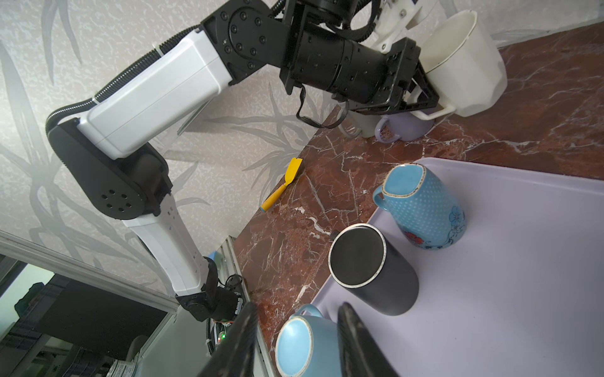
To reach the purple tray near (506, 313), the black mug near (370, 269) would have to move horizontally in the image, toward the right.
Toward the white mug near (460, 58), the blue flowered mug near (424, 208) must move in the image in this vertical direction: up.
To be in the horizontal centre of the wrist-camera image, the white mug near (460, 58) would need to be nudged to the left.
